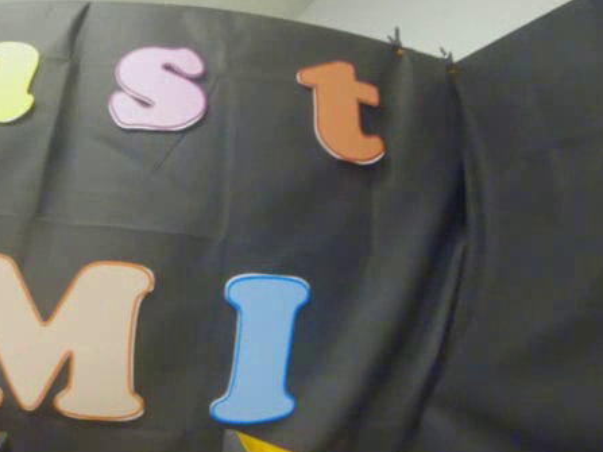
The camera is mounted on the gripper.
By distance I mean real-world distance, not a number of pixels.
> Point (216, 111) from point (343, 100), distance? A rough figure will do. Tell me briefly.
Estimated: 11 inches.
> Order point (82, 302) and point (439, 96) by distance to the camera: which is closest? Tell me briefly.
Pretty sure it's point (82, 302).
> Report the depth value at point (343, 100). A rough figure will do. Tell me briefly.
Approximately 36 inches.
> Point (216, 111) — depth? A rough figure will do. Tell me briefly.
It's 32 inches away.
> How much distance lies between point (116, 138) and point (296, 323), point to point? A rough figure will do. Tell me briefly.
20 inches
